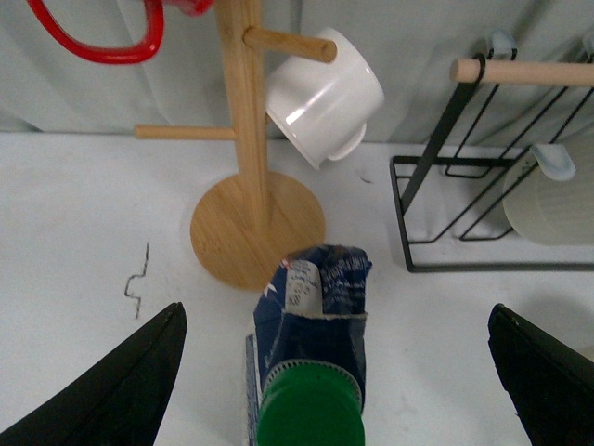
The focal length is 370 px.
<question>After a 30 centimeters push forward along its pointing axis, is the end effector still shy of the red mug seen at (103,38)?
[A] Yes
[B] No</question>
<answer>[B]</answer>
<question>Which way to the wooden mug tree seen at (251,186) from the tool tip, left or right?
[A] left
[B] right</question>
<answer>[A]</answer>
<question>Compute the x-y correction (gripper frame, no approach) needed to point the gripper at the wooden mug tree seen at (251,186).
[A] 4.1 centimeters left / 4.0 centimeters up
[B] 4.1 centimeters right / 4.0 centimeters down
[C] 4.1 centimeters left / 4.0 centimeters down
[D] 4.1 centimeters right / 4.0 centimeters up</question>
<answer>[C]</answer>
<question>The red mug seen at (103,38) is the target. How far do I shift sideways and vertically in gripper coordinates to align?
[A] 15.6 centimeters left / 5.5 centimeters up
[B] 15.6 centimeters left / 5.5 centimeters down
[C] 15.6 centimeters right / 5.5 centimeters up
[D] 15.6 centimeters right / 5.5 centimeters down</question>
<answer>[A]</answer>
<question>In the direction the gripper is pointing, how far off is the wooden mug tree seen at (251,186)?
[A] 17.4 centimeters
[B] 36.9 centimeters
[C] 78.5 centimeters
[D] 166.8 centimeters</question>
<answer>[A]</answer>
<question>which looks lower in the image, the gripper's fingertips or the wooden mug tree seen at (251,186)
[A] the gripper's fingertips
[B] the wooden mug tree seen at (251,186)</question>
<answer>[A]</answer>
